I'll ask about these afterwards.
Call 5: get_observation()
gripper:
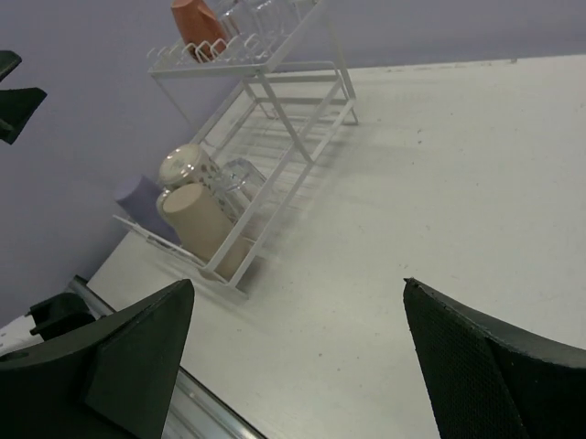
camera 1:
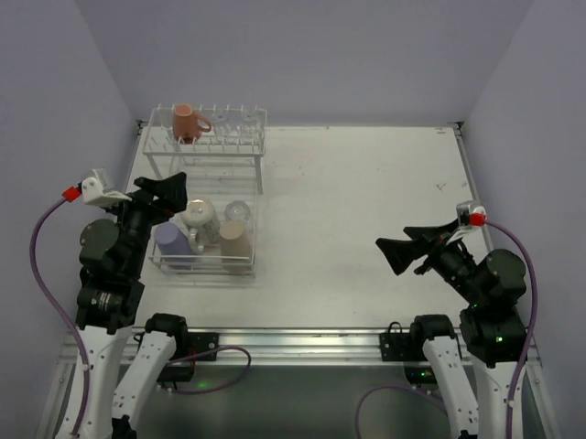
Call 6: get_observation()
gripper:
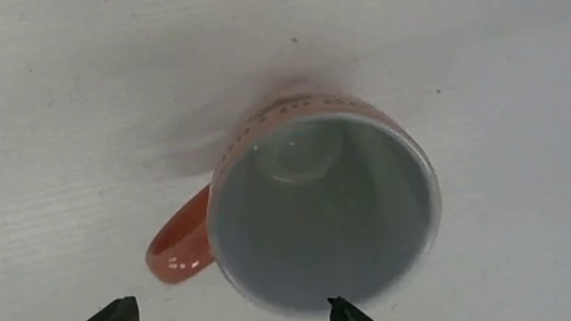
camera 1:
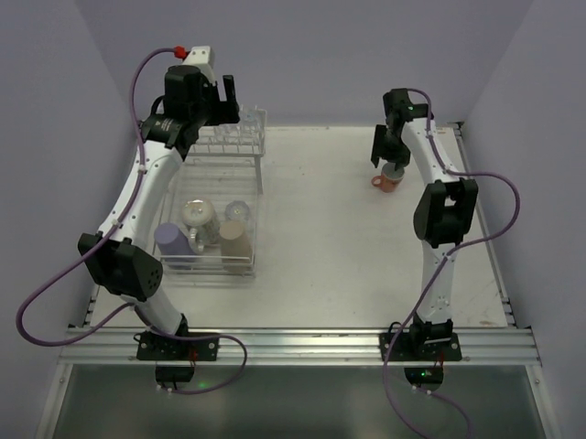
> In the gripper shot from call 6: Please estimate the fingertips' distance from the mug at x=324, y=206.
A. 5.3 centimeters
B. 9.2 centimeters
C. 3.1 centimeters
B
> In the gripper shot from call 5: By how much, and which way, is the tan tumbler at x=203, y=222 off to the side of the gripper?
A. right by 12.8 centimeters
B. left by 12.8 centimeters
B
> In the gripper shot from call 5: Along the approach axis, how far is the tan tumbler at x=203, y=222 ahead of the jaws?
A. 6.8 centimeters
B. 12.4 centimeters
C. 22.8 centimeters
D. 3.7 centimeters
C
